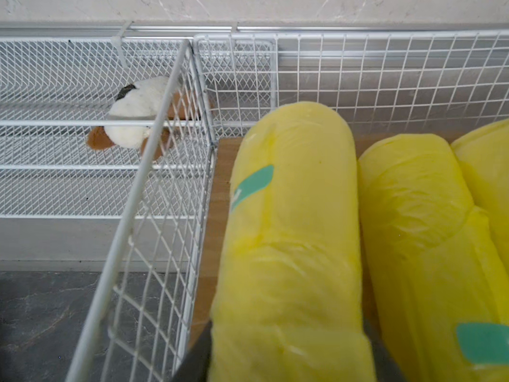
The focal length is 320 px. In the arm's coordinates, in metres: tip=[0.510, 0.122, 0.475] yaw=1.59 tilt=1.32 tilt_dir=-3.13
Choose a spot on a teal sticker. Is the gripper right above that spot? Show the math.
Teal sticker: pixel (492, 344)
Going straight down, the gripper lands at: (294, 328)
Gap right in the picture ~ 0.056 m
Gap up in the picture ~ -0.004 m
Picture right, in the arm's axes = (cos(yaw), sin(yaw)) = (cos(1.59), sin(1.59)) = (-0.019, 1.000)
Picture up, in the arm's axes = (-sin(yaw), cos(yaw)) = (-1.000, -0.019)
Move = gap right * picture right + gap up * picture up = 0.056 * (-0.019, 1.000) + (-0.004) * (-1.000, -0.019) = (0.003, 0.056) m
New position = tip + move = (0.510, 0.122) + (0.003, 0.056) = (0.513, 0.178) m
Length of the move = sqrt(0.003**2 + 0.056**2) = 0.056 m
Lined up (within 0.02 m)? 0.056 >= 0.02, so no
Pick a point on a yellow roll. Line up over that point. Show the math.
Yellow roll: pixel (438, 274)
Going straight down, the gripper lands at: (294, 328)
Gap right in the picture ~ 0.048 m
Gap up in the picture ~ 0.016 m
Picture right, in the arm's axes = (cos(yaw), sin(yaw)) = (cos(1.59), sin(1.59)) = (-0.019, 1.000)
Picture up, in the arm's axes = (-sin(yaw), cos(yaw)) = (-1.000, -0.019)
Move = gap right * picture right + gap up * picture up = 0.048 * (-0.019, 1.000) + 0.016 * (-1.000, -0.019) = (-0.017, 0.048) m
New position = tip + move = (0.510, 0.122) + (-0.017, 0.048) = (0.493, 0.170) m
Length of the move = sqrt((-0.017)**2 + 0.048**2) = 0.051 m
Lined up to begin with (within 0.02 m)? 0.051 >= 0.02, so no
